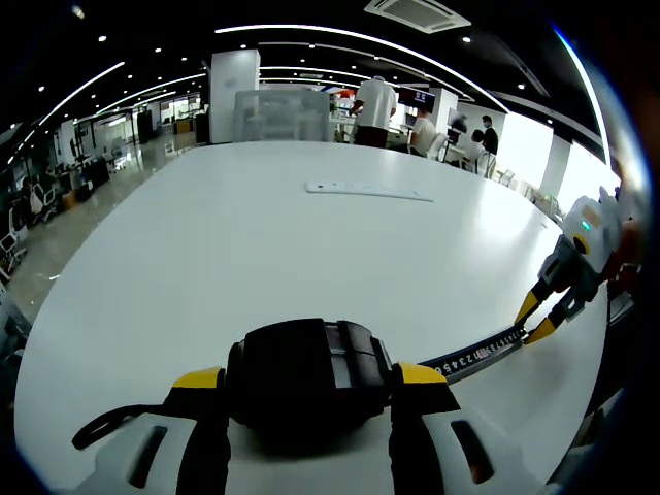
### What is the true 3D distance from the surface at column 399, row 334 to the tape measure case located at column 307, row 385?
roughly 5.4 inches

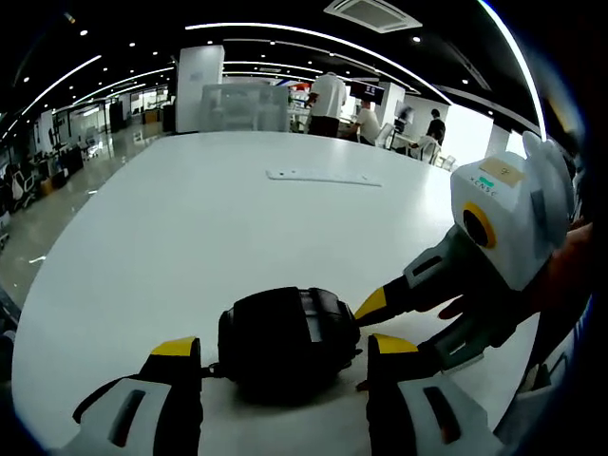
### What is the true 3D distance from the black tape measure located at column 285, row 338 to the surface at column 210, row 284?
roughly 5.5 inches

